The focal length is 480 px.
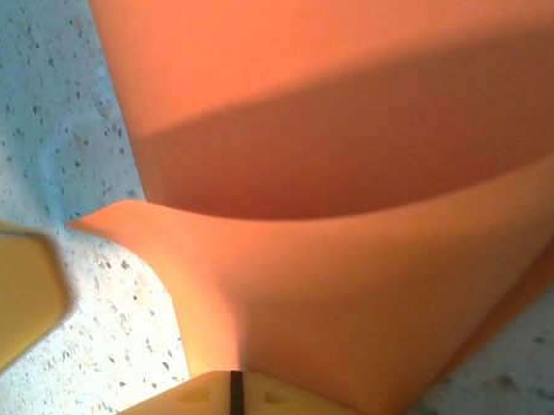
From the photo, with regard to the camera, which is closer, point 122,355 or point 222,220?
point 222,220

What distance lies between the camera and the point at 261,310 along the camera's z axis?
8.3 cm

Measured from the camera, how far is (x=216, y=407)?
7.3cm

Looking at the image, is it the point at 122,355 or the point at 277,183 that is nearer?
the point at 277,183

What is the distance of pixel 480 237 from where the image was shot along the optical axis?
0.055 meters

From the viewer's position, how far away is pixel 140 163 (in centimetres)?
10.1

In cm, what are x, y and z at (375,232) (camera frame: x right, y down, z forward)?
(1.3, 0.3, 6.4)

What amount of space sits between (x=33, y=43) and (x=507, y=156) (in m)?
0.120

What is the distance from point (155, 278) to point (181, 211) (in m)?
0.024

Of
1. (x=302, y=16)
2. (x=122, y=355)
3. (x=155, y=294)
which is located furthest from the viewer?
(x=122, y=355)

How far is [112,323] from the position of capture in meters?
0.130

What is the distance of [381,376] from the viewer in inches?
2.72

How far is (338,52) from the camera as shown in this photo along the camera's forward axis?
0.063 m

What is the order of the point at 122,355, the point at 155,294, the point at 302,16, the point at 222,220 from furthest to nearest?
the point at 122,355, the point at 155,294, the point at 222,220, the point at 302,16

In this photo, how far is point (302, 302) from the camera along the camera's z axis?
0.247ft

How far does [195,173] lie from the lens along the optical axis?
0.290ft

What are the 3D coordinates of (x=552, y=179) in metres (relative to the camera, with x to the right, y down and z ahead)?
(0.027, -0.003, 0.050)

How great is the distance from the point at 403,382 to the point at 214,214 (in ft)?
0.138

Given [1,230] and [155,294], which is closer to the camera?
[1,230]

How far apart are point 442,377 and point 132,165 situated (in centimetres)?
7.4

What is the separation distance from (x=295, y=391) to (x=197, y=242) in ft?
0.105

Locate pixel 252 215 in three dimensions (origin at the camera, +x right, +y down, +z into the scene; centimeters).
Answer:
(-0.4, 0.1, 8.1)

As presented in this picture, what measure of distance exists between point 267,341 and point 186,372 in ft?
0.115
